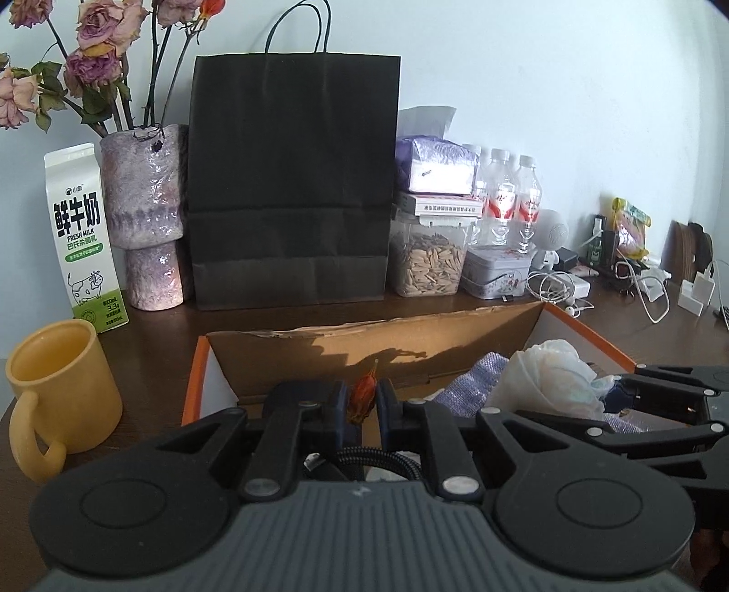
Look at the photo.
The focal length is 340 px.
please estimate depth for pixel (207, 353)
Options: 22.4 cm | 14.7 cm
22.4 cm
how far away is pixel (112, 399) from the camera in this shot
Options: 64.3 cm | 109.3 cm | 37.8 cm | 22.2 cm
22.2 cm
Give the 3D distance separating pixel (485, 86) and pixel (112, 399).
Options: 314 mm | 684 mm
684 mm
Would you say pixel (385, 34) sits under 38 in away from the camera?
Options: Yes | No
Yes
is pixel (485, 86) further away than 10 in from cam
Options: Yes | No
Yes
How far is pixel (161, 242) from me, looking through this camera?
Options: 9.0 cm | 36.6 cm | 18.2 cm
36.6 cm
